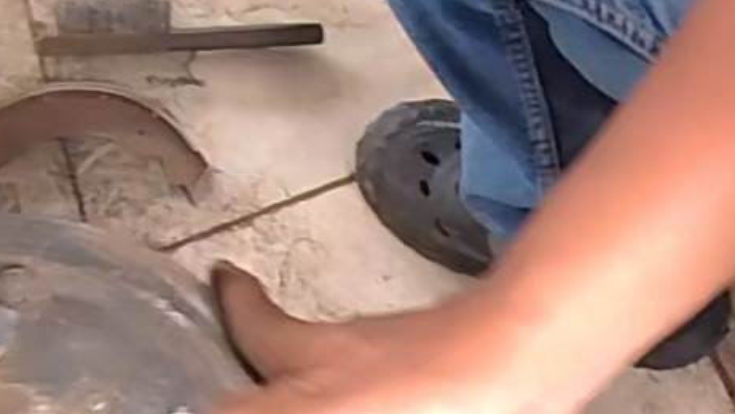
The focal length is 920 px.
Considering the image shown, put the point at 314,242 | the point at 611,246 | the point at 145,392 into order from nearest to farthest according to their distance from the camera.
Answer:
the point at 611,246 < the point at 145,392 < the point at 314,242

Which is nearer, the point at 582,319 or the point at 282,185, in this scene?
the point at 582,319

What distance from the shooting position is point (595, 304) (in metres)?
0.276

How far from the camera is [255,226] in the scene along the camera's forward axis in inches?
28.30

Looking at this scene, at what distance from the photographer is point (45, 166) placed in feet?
2.426

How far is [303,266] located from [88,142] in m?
0.202

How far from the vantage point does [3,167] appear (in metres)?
0.732

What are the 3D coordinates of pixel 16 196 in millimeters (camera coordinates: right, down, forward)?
(-277, -9, 737)

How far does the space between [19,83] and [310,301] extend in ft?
1.013

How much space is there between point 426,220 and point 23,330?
332 millimetres

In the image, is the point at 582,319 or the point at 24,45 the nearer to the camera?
the point at 582,319

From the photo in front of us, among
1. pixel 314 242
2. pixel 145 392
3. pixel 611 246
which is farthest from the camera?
pixel 314 242

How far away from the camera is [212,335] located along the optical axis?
0.363 m

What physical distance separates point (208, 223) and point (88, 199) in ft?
0.324

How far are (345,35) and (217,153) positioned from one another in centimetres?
14.3

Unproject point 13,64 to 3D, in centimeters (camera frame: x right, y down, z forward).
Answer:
(-29.5, -12.0, 77.1)

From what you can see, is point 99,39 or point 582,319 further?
point 99,39

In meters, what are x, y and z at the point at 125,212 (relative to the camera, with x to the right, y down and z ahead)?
(-0.189, 0.004, 0.729)

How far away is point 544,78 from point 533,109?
0.021 meters

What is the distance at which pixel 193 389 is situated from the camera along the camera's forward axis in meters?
0.371

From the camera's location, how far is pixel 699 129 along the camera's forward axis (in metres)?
0.272

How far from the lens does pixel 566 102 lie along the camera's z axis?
485 millimetres

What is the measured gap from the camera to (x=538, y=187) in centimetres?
51.0
